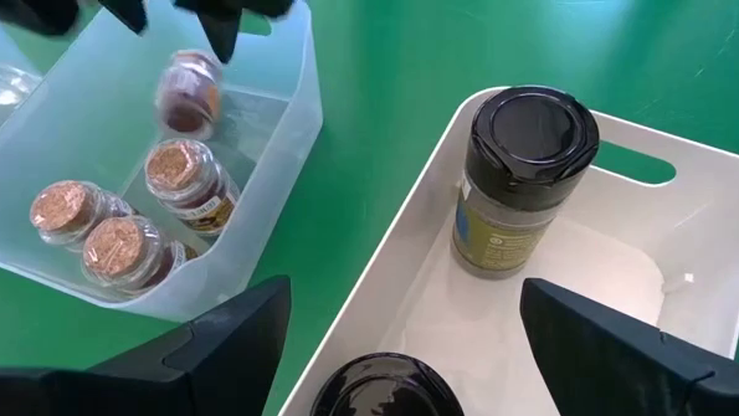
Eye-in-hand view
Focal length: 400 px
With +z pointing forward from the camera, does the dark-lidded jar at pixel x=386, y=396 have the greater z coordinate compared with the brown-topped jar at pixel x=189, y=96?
no
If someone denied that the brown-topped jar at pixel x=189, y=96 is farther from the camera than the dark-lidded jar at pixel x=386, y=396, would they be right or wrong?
wrong
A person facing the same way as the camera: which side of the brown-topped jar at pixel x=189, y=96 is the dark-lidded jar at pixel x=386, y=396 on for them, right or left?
right
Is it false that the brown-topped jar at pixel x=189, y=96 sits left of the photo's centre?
no
